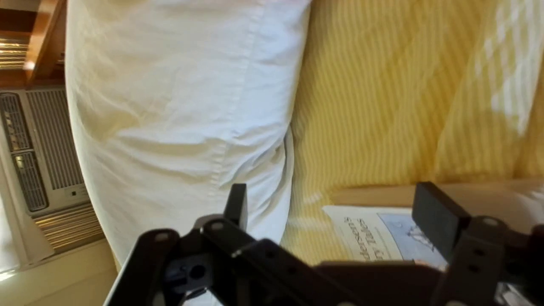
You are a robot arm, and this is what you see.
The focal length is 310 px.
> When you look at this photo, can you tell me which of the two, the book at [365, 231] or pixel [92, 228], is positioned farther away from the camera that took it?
pixel [92, 228]
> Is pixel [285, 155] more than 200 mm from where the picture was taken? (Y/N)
Y
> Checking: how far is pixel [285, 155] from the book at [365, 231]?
146 mm
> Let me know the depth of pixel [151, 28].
296 mm
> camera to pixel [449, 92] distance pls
261 mm
